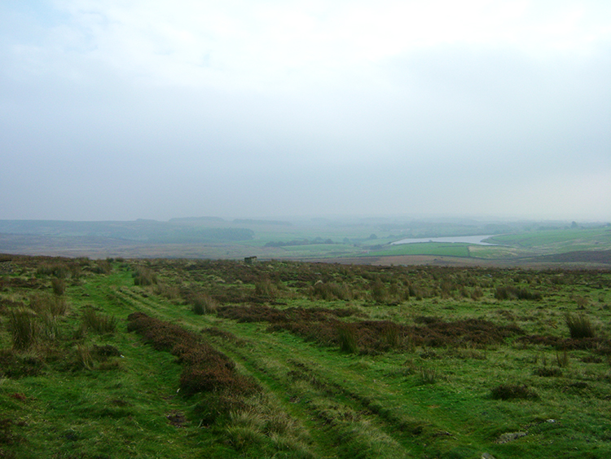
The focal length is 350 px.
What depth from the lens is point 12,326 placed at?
10.6m

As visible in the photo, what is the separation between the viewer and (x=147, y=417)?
6.99 metres

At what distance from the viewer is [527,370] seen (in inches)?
375

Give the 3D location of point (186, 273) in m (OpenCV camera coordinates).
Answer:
(-12.64, 4.66, 37.41)

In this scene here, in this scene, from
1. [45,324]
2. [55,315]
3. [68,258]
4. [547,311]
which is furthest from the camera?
[68,258]

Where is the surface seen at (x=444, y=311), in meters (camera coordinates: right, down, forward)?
(8.01, 4.75, 20.38)

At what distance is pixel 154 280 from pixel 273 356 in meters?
21.5

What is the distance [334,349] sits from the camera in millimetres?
12727

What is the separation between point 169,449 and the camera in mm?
6016

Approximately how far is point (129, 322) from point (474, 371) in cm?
1373

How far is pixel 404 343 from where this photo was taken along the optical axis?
12.5 m

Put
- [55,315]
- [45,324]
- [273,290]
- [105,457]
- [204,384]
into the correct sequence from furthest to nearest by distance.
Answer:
1. [273,290]
2. [55,315]
3. [45,324]
4. [204,384]
5. [105,457]

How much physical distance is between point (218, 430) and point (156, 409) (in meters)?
1.82

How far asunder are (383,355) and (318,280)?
74.2ft

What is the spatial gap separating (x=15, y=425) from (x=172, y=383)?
3.78 meters

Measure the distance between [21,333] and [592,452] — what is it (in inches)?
515

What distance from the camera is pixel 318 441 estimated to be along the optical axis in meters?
6.51

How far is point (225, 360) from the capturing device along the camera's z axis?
10.4 meters

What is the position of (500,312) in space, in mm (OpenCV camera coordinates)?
(10689, 4552, 19344)

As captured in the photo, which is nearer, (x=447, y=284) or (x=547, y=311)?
(x=547, y=311)

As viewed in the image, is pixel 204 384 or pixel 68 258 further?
pixel 68 258

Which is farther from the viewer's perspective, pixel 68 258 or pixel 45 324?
pixel 68 258

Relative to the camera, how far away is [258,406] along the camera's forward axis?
7.31 meters
